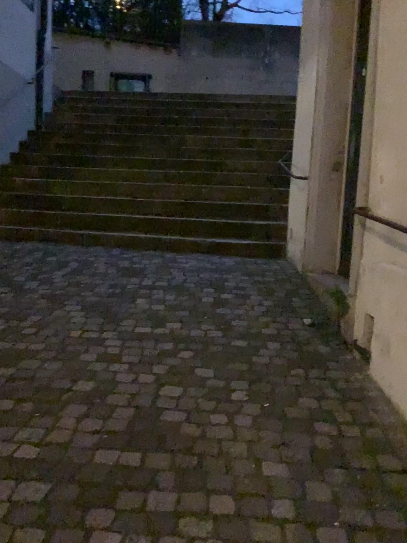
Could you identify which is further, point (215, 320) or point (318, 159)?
point (318, 159)

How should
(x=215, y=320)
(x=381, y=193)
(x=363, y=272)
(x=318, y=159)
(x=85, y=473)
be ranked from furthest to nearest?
(x=318, y=159) → (x=215, y=320) → (x=363, y=272) → (x=381, y=193) → (x=85, y=473)

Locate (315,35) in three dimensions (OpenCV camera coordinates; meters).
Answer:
(0.83, -1.76, 4.18)

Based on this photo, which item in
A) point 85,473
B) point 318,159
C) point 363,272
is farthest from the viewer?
point 318,159

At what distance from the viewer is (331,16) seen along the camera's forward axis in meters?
3.94

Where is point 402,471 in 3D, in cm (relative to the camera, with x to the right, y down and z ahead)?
(70, 70, 199)

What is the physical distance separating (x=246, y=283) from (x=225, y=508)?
251 cm

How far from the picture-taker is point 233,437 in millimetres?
2139

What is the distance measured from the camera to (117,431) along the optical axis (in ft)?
7.02

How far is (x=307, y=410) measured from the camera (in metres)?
2.38

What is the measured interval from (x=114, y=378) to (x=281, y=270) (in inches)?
88.2

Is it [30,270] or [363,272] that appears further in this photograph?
[30,270]

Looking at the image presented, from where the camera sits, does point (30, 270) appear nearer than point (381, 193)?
No

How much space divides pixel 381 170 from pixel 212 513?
177 centimetres

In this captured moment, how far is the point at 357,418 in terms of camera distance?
7.65 ft

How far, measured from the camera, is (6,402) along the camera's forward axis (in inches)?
91.3

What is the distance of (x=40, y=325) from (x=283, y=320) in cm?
145

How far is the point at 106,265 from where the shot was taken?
4.55 metres

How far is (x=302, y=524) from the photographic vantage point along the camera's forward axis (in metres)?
1.67

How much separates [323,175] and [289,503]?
284cm

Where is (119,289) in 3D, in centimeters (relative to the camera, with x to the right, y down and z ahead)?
(-59, 12, 393)

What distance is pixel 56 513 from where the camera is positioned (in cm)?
168

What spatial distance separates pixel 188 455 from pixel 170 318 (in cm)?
146
